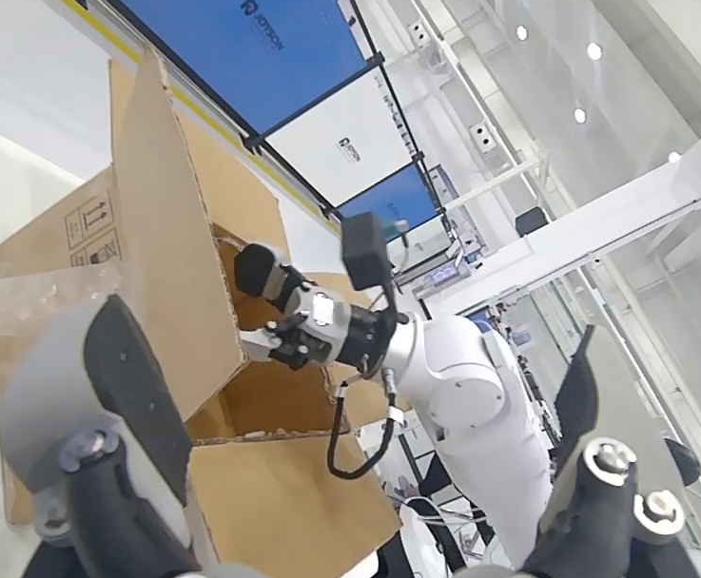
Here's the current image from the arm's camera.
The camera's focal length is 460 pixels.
* **camera range to the spot at pixel [185, 73] (feet):** 8.8
* **line length the spot at pixel [276, 8] to the spot at pixel [677, 281] (feet):** 21.8
* **the spot at pixel [697, 419] to the spot at pixel [412, 522] dist (feet):** 21.1
* **the spot at pixel [35, 60] depth (from camera) (feet):** 5.4
* **depth of the spot at pixel [412, 522] (feet):** 6.1
* **deeper object, the spot at pixel [677, 281] vs the spot at pixel [276, 8]:** spot at pixel [677, 281]
* **depth order the spot at pixel [67, 17] vs the spot at pixel [697, 419] - farther:** spot at pixel [697, 419]
